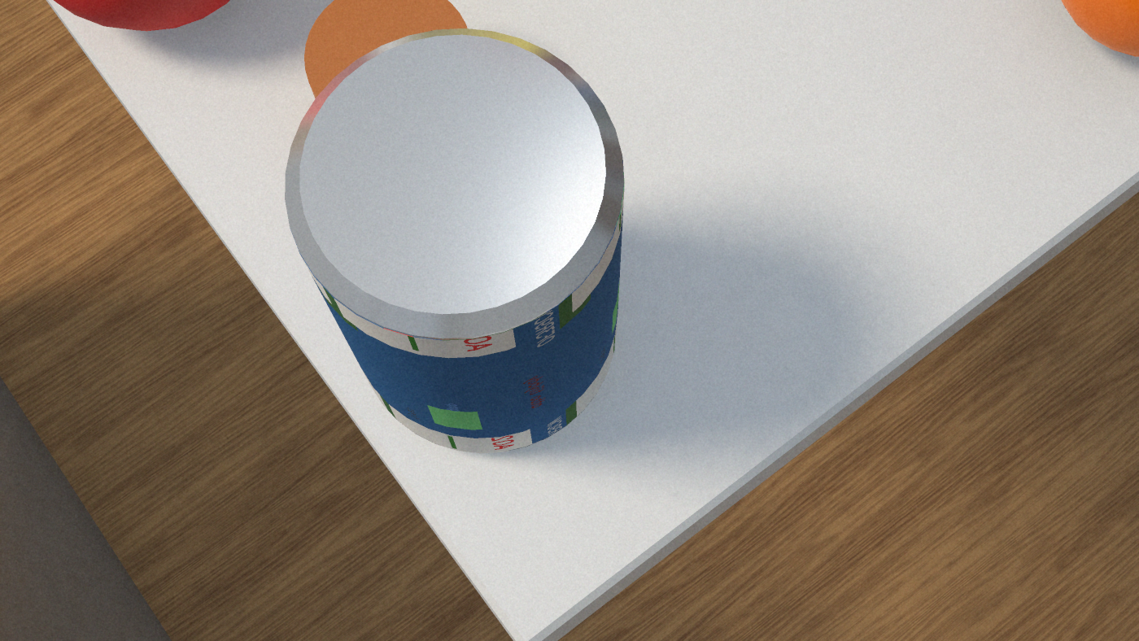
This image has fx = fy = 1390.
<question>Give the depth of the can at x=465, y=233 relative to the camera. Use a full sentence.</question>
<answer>The camera sees the can at x=465, y=233 at a depth of 29.4 cm.</answer>
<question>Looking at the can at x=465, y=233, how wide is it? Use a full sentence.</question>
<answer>The real width of the can at x=465, y=233 is roughly 7.2 cm.</answer>
